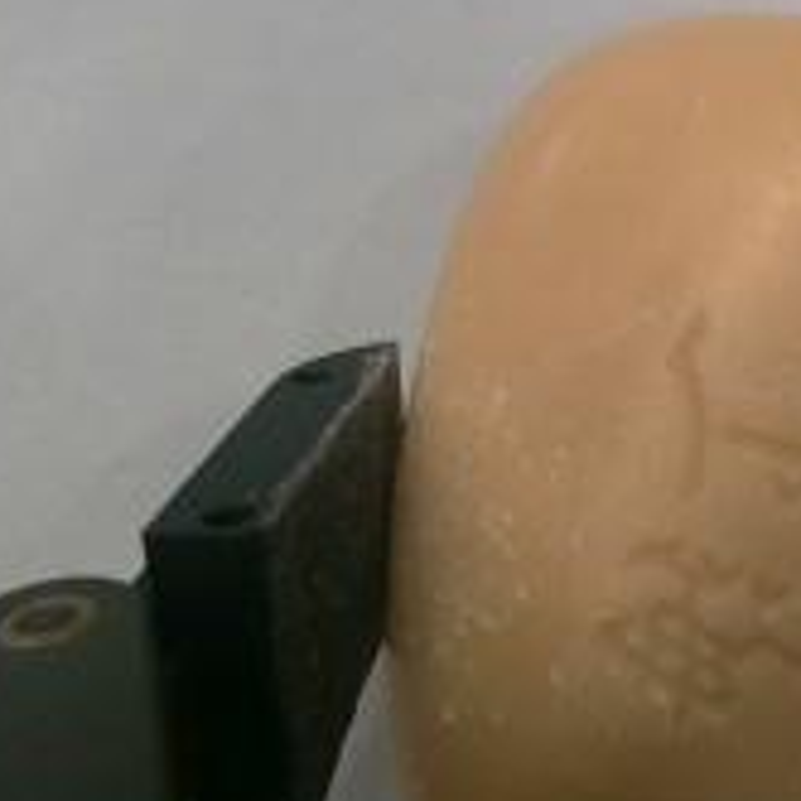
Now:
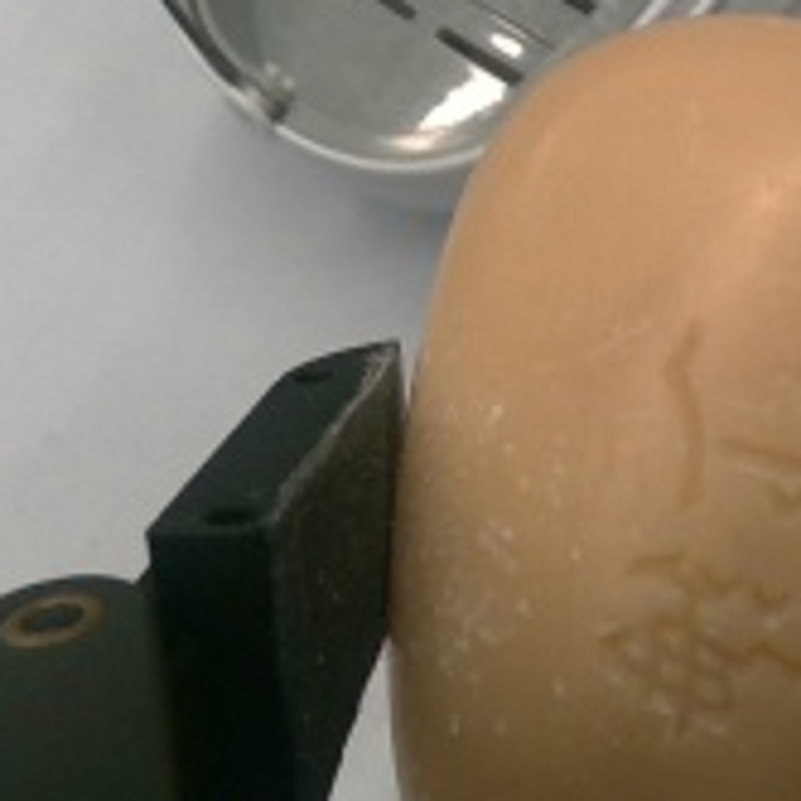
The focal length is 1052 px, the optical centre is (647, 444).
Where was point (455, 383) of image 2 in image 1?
moved
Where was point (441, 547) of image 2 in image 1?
moved
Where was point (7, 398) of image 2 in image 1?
out of view
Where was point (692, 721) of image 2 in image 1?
moved
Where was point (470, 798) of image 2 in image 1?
on the gripper
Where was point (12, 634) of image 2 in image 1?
on the gripper
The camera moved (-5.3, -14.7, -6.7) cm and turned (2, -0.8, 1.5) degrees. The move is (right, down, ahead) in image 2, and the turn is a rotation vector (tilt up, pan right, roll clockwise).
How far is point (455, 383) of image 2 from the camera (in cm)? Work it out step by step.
Same point in image 1: it moved, so can't triangulate
Depth by eye ~ 9.0 cm
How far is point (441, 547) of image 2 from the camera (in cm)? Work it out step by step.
Same point in image 1: it moved, so can't triangulate
Depth by eye ~ 8.8 cm
